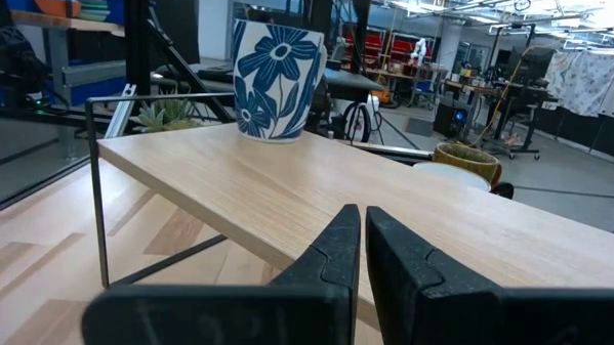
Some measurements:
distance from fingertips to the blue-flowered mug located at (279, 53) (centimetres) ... 22.0
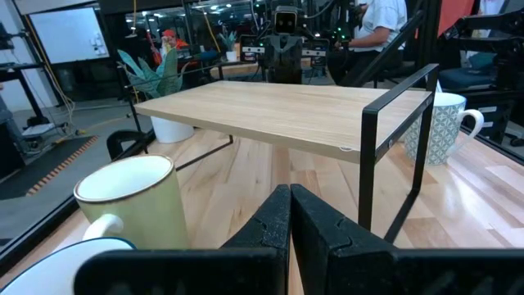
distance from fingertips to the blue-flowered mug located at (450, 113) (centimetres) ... 40.3
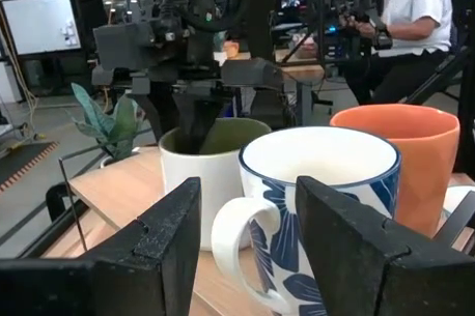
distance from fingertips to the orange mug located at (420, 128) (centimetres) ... 21.3
